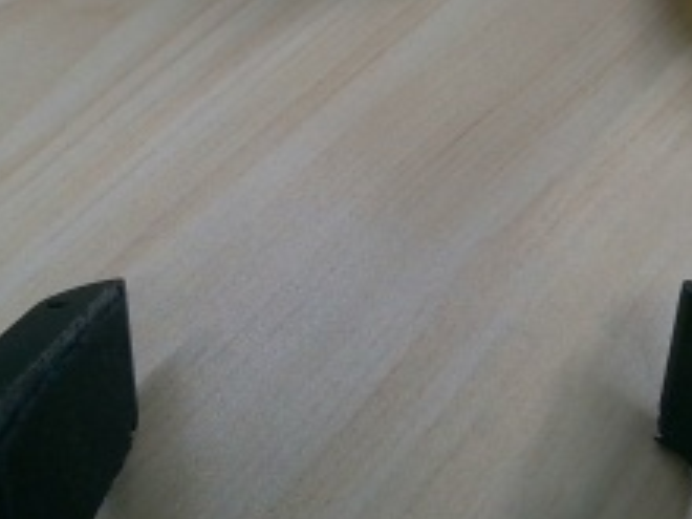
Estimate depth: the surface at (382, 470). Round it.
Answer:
around 4 inches
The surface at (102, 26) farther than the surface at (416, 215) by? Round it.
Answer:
around 1 inch
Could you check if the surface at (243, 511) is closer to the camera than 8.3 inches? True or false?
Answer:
true
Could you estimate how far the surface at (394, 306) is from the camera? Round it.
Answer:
around 4 inches
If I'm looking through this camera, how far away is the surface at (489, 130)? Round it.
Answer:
around 5 inches
